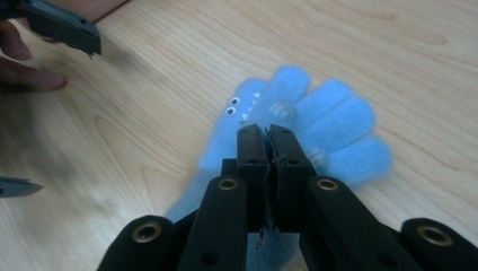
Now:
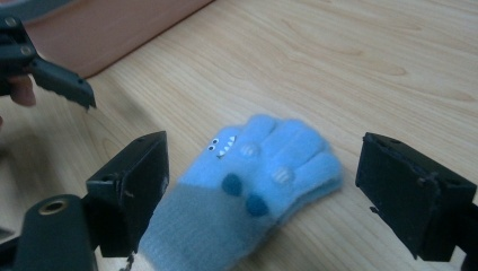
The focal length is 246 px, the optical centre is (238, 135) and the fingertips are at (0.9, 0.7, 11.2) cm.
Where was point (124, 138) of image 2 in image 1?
[122, 116]
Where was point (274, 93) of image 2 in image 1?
[298, 62]
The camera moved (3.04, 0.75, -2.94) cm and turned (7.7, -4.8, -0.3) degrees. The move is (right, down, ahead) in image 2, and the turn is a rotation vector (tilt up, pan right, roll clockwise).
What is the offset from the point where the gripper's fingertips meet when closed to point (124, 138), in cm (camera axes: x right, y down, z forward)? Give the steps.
Match in image 1: (122, 116)
Lens distortion: small
With the camera's turn undone = (122, 116) rotated by (-7.7, 4.8, 0.3) degrees = (146, 149)
Parallax in x = 146 - 124 = 22 px
Pixels from centre = 146 - 238 = -92 px
Depth = (focal length · move right - pixels from centre · move ahead) / parallax = (246 · 3.04 - (-92) · (-2.94)) / 22 = (747.84 - 270.48) / 22 = 477.36 / 22 = 21.7 cm
Right of the camera = (x - centre x) · depth / focal length = (124 - 238) · 21.7 / 246 = -10.1 cm
Down from the camera = (y - centre y) · depth / focal length = (138 - 135) · 21.7 / 246 = 0.3 cm
Offset = (right, down, depth) - fingertips = (-10.1, 0.3, 21.7) - (0.9, 0.7, 11.2) = (-11.0, -0.4, 10.5) cm
Would closing now pinch that exact spot? no
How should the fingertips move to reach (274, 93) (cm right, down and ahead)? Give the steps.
Match in image 1: (298, 62)
Lens distortion: small
With the camera's turn undone = (298, 62) rotated by (-7.7, 4.8, 0.3) degrees = (318, 96)
Parallax in x = 318 - 274 = 44 px
Pixels from centre = 318 - 238 = 80 px
Depth = (focal length · move right - pixels from centre · move ahead) / parallax = (246 · 3.04 - 80 · (-2.94)) / 44 = (747.84 - (-235.2)) / 44 = 983.04 / 44 = 22.3 cm
Right of the camera = (x - centre x) · depth / focal length = (274 - 238) · 22.3 / 246 = 3.3 cm
Down from the camera = (y - centre y) · depth / focal length = (93 - 135) · 22.3 / 246 = -3.8 cm
Offset = (right, down, depth) - fingertips = (3.3, -3.8, 22.3) - (0.9, 0.7, 11.2) = (2.4, -4.5, 11.1) cm
Would closing now pinch that exact spot? no
